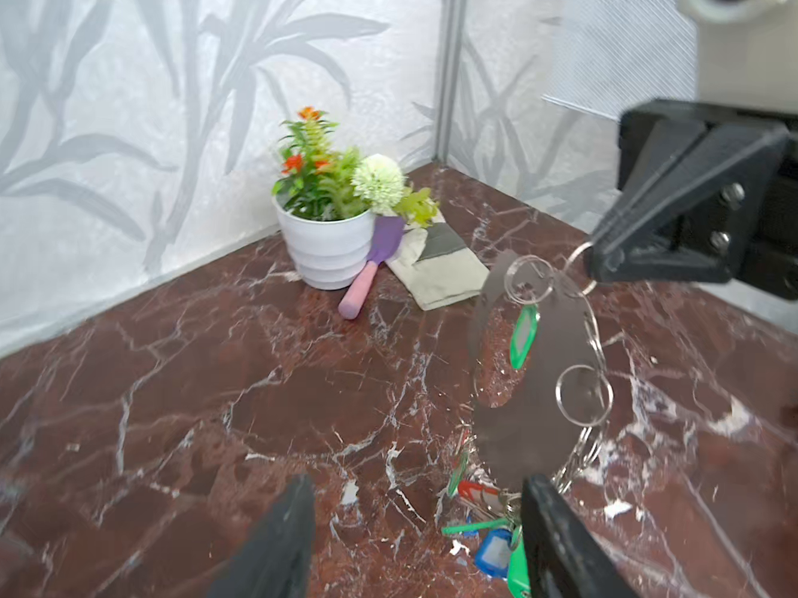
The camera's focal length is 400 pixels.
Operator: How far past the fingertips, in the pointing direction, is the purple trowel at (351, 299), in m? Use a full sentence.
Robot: The fingertips would draw level with the purple trowel at (351, 299) after a forward move of 0.373 m.
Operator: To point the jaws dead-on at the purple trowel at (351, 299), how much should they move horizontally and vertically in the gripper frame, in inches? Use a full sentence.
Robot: The alignment correction needed for the purple trowel at (351, 299) in the tool frame is 3.1 in left and 6.8 in down.
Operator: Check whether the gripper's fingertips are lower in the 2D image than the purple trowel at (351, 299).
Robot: Yes.
